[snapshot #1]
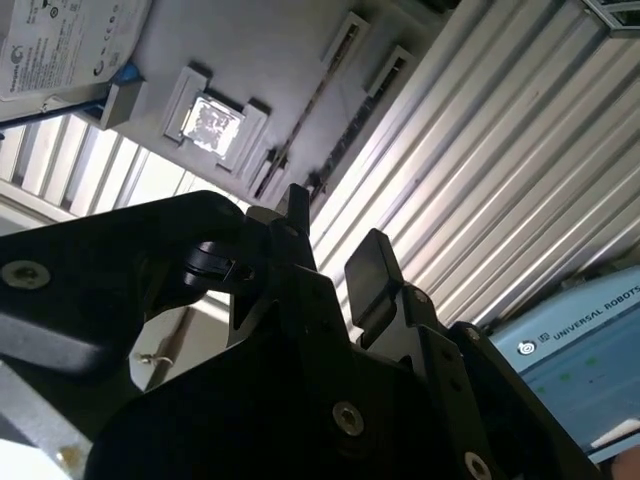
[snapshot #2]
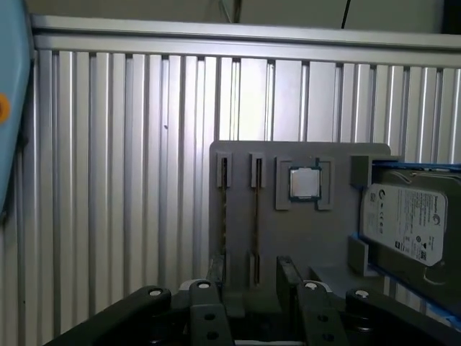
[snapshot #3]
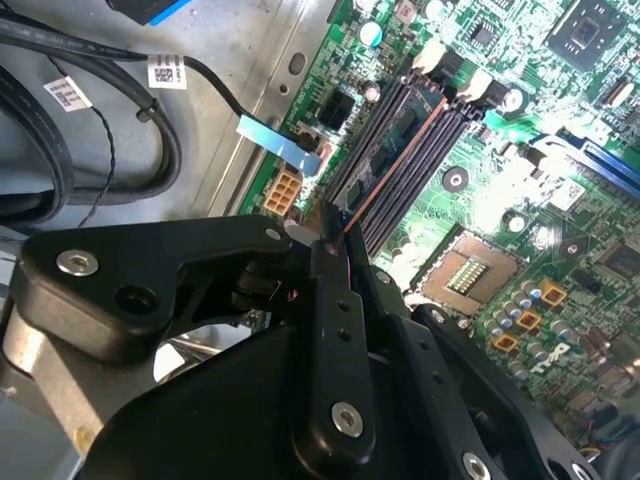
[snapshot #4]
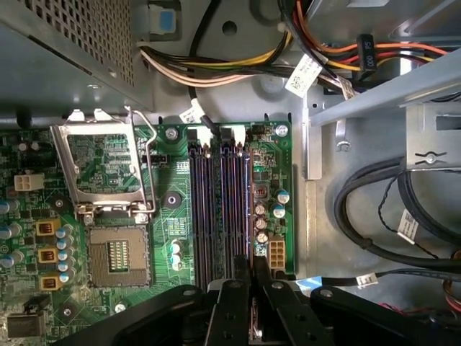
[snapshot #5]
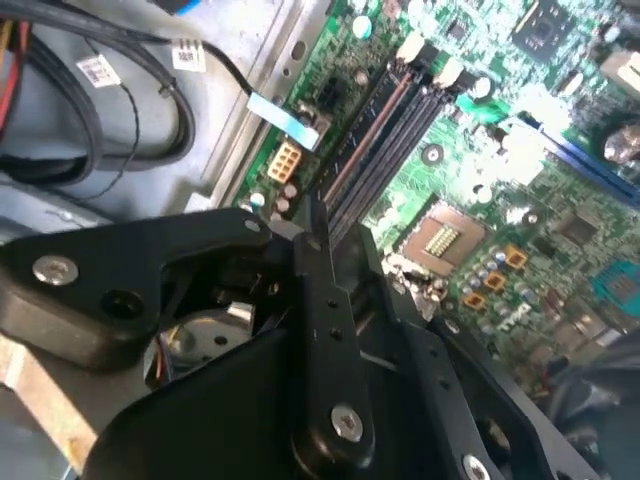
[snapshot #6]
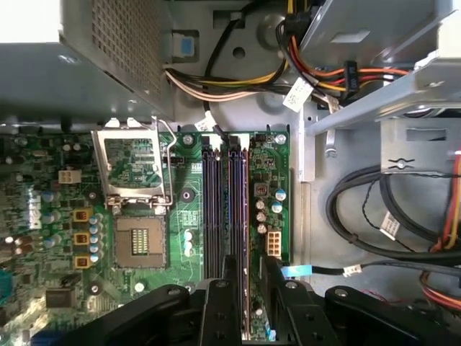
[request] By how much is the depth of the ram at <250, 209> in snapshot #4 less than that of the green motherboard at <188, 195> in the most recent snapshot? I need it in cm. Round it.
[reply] 4 centimeters
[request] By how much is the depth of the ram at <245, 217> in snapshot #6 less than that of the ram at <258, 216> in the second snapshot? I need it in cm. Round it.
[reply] 12 centimeters
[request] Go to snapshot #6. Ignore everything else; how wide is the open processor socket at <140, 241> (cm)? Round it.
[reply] 4 centimeters
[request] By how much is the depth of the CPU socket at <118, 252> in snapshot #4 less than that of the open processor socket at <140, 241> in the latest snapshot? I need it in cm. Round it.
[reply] 3 centimeters
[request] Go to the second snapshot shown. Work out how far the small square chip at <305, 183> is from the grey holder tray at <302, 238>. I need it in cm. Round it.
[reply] 6 centimeters
